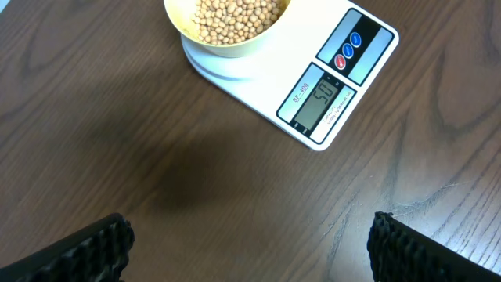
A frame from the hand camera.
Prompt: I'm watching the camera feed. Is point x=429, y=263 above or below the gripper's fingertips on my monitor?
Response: Below.

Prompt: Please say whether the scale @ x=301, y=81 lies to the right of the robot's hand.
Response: Yes.

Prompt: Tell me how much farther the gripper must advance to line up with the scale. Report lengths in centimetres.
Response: Approximately 18.8 cm.

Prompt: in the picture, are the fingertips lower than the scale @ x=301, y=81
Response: Yes.

